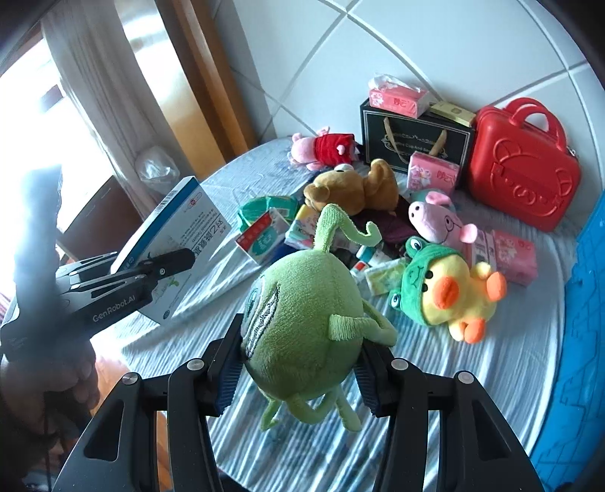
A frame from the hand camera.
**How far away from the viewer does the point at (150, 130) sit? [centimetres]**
116.4 centimetres

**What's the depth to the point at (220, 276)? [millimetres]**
489 millimetres

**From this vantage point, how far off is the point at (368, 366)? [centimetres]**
7.9 centimetres

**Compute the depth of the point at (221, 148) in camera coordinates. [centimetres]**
83.7 centimetres

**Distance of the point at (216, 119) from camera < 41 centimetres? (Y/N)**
N

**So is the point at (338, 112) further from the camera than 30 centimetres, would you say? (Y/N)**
Y

